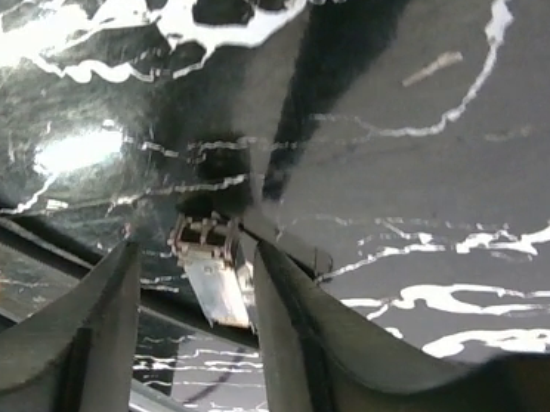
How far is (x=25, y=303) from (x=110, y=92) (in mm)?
154

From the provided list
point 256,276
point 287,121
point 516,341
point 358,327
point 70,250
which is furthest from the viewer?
point 516,341

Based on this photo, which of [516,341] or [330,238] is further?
[516,341]

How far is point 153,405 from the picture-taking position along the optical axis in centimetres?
38.9

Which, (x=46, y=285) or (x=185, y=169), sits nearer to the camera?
(x=185, y=169)

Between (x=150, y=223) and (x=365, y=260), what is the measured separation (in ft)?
0.20

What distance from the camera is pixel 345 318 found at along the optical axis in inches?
3.79

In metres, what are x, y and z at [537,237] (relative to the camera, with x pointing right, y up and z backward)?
(0.063, -0.007, -0.148)

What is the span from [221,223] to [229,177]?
19 millimetres

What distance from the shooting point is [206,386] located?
0.32 m

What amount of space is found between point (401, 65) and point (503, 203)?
2.00 inches

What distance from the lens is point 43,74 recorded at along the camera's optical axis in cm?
11.2

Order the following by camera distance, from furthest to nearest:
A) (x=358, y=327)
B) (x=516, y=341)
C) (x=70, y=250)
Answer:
(x=516, y=341) → (x=70, y=250) → (x=358, y=327)

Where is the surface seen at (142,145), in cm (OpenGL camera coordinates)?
(-3.0, 1.4, -13.0)

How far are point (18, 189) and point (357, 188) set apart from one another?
0.298ft

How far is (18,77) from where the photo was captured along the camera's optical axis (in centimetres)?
11.3

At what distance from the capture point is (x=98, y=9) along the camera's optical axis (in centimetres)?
9.6

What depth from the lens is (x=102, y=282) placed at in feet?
0.36

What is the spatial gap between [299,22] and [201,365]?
21.8 centimetres

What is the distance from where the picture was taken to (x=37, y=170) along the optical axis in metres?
0.14

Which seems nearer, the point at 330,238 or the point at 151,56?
the point at 151,56

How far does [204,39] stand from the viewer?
0.10m

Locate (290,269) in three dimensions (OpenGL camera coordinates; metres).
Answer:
(0.003, -0.013, -0.122)
